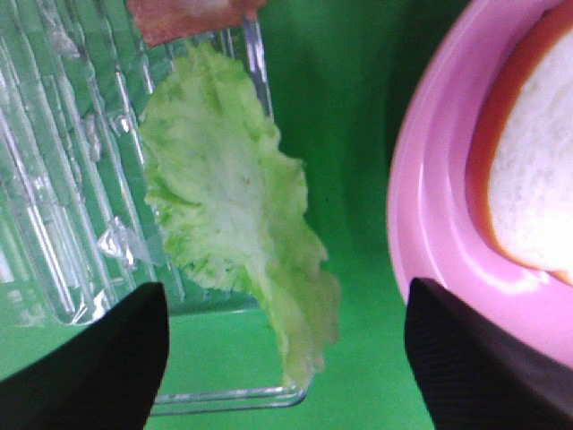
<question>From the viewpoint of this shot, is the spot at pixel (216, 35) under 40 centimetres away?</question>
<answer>yep</answer>
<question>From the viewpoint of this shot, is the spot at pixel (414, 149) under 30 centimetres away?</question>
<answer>yep</answer>
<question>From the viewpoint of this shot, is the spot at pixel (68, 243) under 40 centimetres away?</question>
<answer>yep</answer>
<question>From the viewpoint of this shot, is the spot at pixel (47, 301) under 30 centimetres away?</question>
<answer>yep</answer>
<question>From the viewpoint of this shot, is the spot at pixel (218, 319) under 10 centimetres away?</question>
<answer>nope</answer>
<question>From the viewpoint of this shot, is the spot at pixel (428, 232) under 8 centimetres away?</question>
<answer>nope</answer>
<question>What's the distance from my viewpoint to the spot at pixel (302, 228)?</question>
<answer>10.8 centimetres or so.</answer>
